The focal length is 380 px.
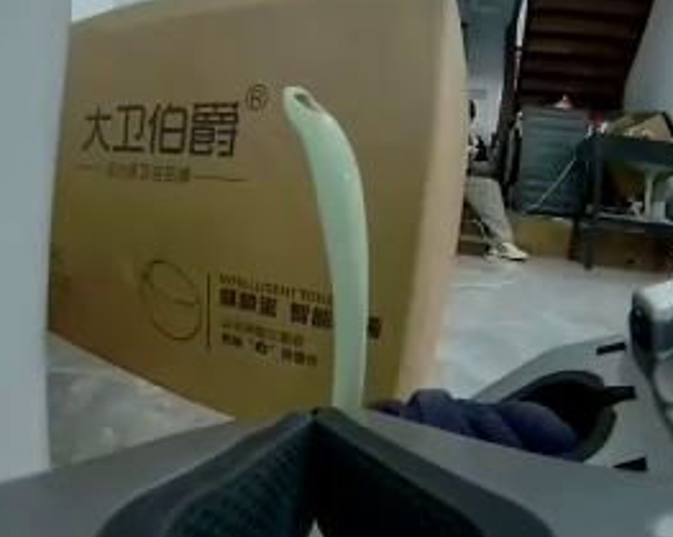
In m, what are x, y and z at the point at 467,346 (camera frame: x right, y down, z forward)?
(0.317, 0.194, 0.924)

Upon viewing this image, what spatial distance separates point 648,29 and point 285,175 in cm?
435.4

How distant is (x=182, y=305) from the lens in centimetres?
55.1

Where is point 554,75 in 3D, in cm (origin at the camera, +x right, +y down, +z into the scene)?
(245.5, -207.9, 365.8)

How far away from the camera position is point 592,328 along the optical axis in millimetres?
1110

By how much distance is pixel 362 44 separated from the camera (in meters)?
0.403

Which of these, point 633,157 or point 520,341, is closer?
point 520,341

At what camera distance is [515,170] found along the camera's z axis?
2.845 metres

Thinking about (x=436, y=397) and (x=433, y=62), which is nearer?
(x=436, y=397)

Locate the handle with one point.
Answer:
(331, 241)

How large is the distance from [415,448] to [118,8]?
2.473 feet

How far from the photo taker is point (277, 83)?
44.0cm

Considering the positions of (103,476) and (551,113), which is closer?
(103,476)

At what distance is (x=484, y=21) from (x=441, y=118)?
467.9 cm

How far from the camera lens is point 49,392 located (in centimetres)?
51.9

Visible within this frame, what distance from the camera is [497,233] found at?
250.4 cm

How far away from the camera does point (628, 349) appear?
0.509ft

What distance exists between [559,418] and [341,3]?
463 millimetres
